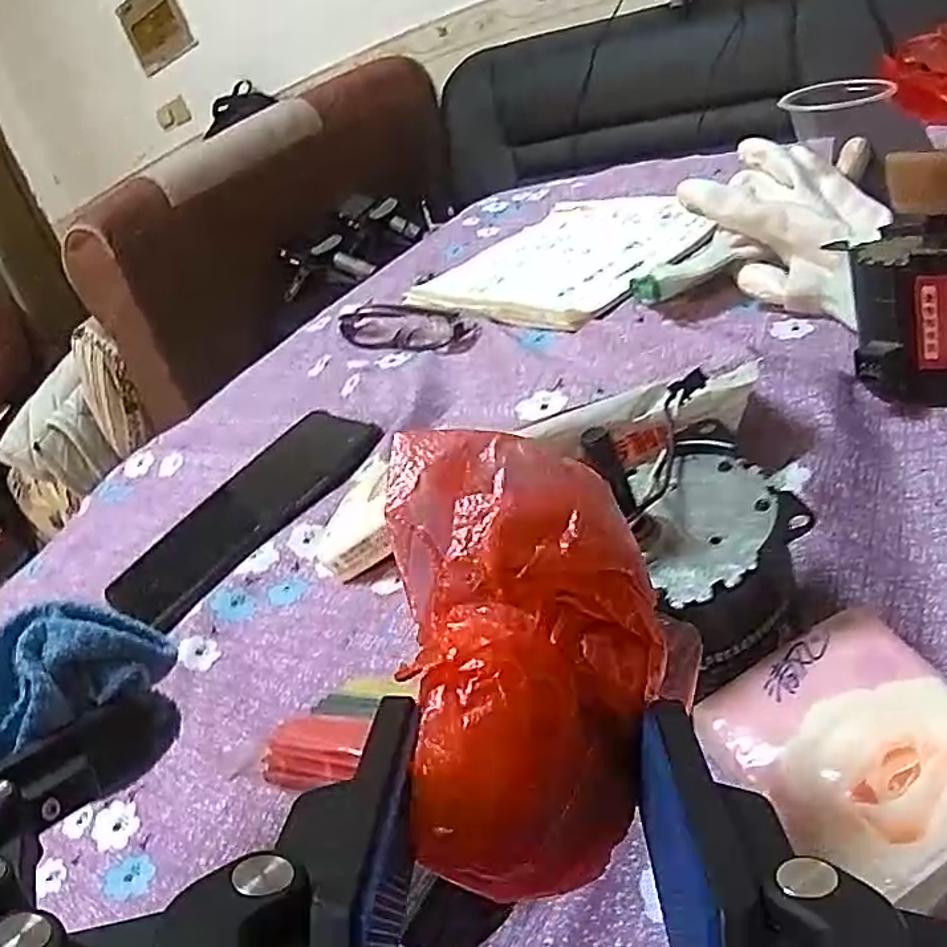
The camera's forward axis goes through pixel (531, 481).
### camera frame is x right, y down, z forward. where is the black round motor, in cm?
(5.0, 1.3, 19.4)

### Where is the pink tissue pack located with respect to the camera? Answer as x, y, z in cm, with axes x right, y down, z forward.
(7.8, 6.0, 15.7)

